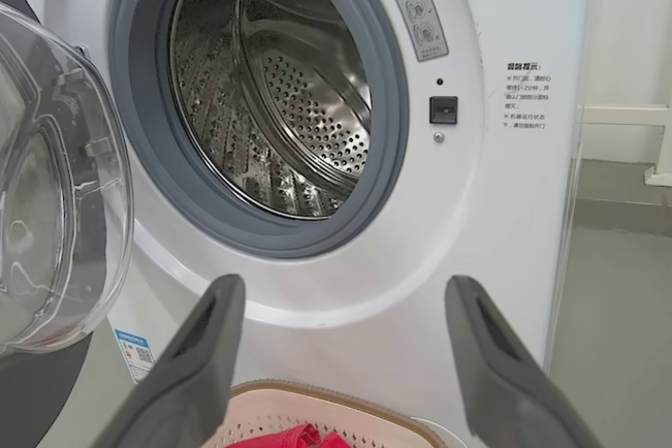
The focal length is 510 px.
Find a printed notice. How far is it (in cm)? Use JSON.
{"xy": [523, 103], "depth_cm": 37.4}
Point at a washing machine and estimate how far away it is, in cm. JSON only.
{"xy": [276, 112], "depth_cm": 93.7}
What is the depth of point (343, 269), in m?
0.55
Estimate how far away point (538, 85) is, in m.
0.36
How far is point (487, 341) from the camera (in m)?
0.09
